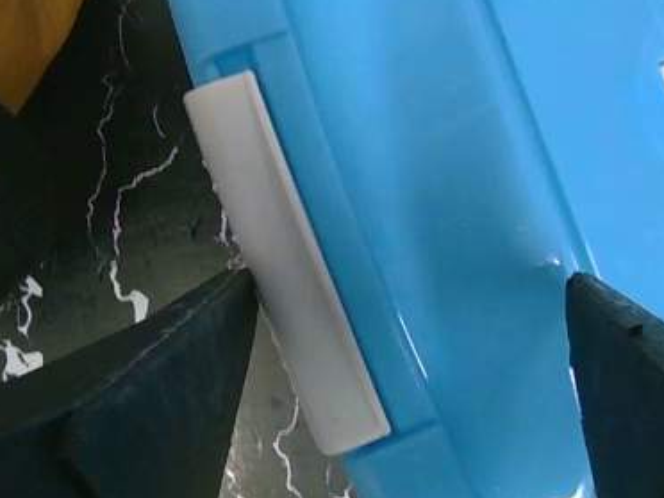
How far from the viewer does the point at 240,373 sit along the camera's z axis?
14.3 cm

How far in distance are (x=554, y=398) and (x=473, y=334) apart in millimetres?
23

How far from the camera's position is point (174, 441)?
10.6 cm

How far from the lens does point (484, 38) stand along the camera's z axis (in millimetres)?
149

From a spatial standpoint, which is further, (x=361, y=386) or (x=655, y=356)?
(x=361, y=386)

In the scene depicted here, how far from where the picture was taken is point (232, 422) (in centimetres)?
13.8

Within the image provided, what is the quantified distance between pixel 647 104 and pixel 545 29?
0.095 ft

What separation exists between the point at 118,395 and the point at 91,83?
27.3cm

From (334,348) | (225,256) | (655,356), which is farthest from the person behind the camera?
(225,256)

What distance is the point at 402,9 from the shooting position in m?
0.149

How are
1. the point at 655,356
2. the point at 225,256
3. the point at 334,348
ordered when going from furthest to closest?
1. the point at 225,256
2. the point at 334,348
3. the point at 655,356

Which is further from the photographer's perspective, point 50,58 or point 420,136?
point 50,58

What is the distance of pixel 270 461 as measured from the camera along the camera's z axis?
0.336 meters

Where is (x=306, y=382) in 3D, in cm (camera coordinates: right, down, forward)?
(-0.5, 2.8, 14.9)

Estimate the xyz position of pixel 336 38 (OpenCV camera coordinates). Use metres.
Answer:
(0.001, -0.046, 0.149)

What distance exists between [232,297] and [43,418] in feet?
0.203

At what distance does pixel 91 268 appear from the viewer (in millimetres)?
333

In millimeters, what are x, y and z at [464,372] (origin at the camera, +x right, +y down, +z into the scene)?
(29, 27, 151)

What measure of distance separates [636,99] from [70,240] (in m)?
0.263

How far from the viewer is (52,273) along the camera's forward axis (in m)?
0.333

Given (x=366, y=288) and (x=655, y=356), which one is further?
(x=366, y=288)

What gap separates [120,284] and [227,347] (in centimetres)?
21.5

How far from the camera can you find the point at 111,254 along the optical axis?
0.333 metres
